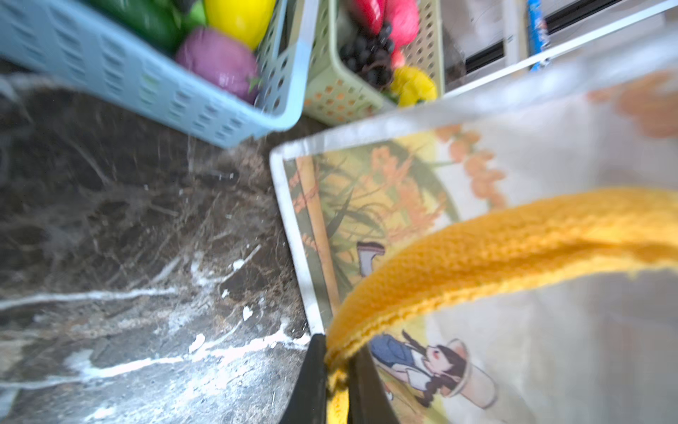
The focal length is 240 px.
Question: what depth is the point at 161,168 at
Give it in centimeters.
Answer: The range from the camera to the point at 161,168 is 17.0 centimeters.

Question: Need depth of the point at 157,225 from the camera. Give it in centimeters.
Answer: Looking through the camera, the point at 157,225 is about 16.6 centimeters away.

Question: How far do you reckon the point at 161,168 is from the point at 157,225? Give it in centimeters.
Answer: The point at 161,168 and the point at 157,225 sit about 3.8 centimeters from each other.

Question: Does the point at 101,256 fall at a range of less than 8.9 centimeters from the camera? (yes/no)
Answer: no

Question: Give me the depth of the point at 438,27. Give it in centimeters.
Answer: The distance from the camera to the point at 438,27 is 33.8 centimeters.

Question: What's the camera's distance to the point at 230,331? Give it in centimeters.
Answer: From the viewpoint of this photo, the point at 230,331 is 19.2 centimeters away.

